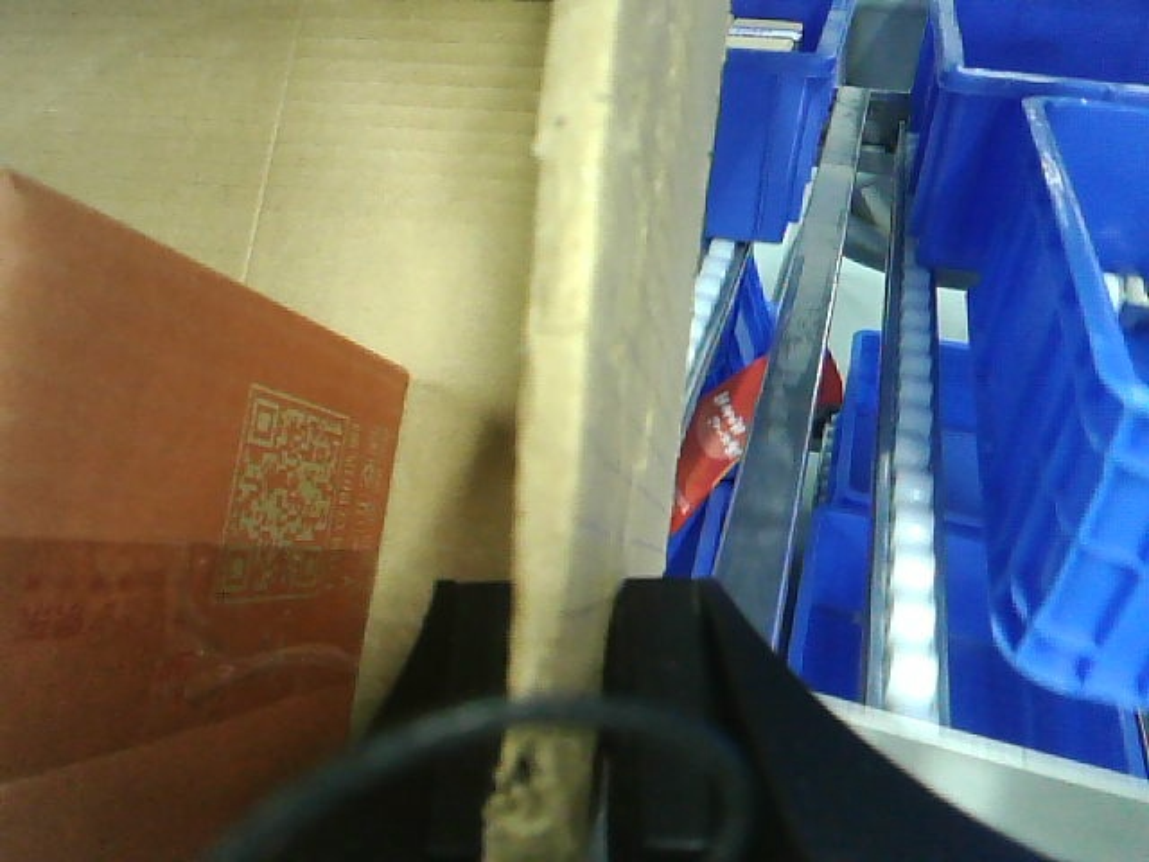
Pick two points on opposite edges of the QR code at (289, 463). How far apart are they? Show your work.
Actual size ≈ 3.0 cm
Edge pixels: (275, 547), (300, 400)
Size in pixels = √((300 − 275)² + (547 − 400)²) = 149 px
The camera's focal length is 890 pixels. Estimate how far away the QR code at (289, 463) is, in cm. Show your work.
Depth = focal length × actual size ÷ size in pixels = 890 × 3.0 ÷ 149 = 17.9 cm
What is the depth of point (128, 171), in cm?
30.2
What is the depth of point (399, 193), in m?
0.29
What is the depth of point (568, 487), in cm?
8.8
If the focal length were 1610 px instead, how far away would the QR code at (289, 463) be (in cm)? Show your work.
Depth = focal length × actual size ÷ size in pixels = 1610 × 3.0 ÷ 149 = 32.4 cm
